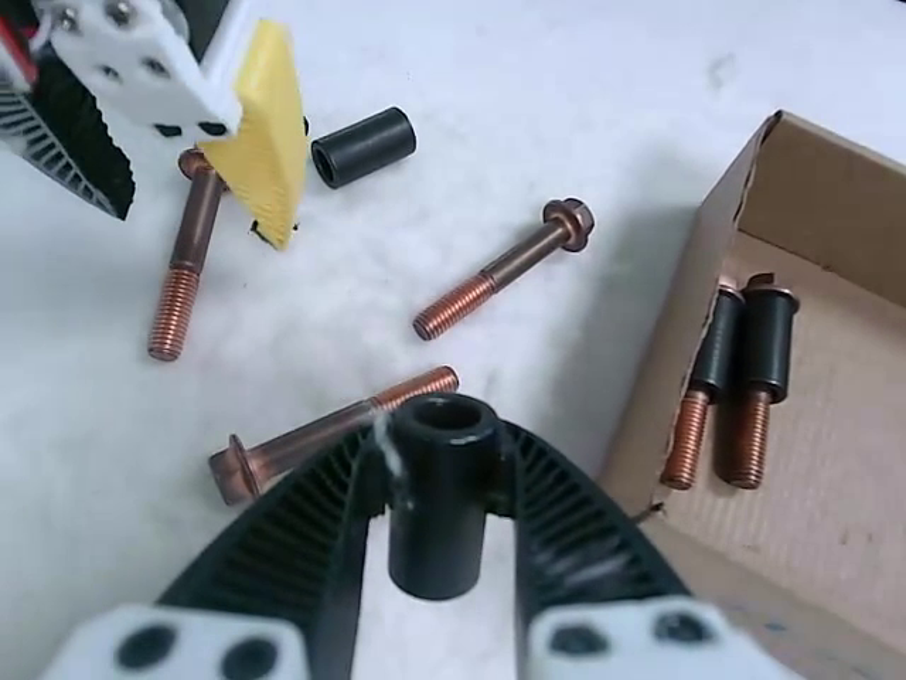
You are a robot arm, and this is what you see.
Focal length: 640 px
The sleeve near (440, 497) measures 21 millimetres across.
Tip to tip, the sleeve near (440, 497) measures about 41 millimetres.
